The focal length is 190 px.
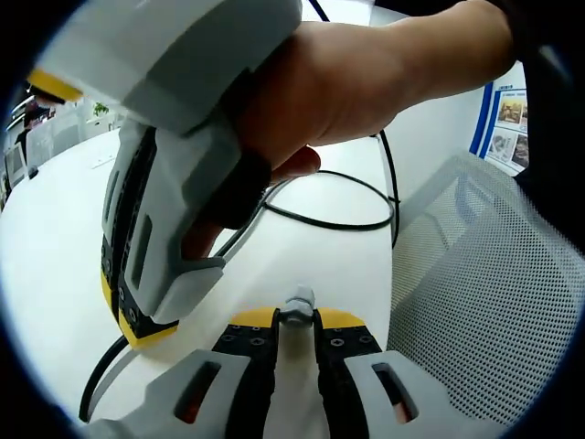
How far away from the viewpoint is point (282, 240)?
0.644ft

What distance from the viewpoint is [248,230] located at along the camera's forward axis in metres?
0.199

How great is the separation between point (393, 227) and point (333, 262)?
0.171 m

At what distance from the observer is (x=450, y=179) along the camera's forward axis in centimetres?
22.9

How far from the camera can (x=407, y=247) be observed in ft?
0.853

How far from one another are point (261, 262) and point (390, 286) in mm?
127

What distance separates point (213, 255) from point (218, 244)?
1.5cm

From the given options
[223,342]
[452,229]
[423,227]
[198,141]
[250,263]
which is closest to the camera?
[198,141]

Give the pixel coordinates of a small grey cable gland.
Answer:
[297,300]

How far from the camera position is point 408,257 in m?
0.246

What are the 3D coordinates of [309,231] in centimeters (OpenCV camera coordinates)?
(1.6, 1.1, 21.7)

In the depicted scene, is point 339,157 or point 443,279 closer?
point 443,279

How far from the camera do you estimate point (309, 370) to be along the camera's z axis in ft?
0.319

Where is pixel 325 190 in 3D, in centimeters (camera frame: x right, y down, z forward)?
(5.1, -5.3, 31.8)

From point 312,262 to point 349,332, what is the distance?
103 millimetres

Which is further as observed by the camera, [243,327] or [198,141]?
[243,327]

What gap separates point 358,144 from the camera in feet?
2.773

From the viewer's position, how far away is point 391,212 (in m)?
0.303
